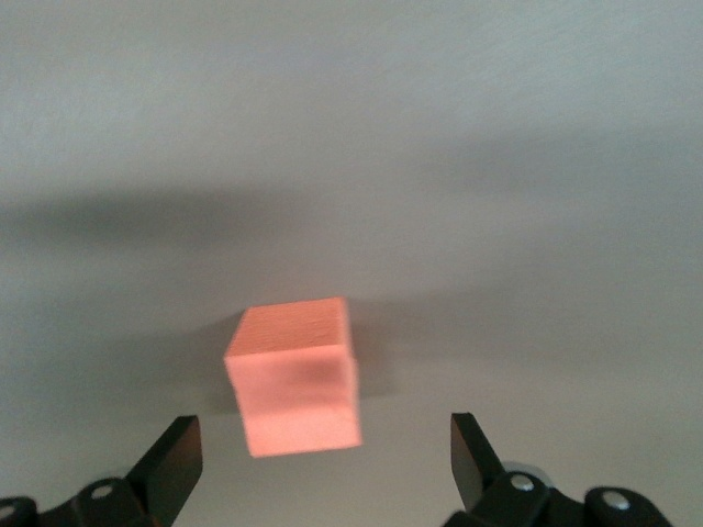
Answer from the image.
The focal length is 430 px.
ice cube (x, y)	Can't see any ice cube
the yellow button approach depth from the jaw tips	Not found
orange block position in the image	<294, 376>
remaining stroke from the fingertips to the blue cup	No blue cup in this image
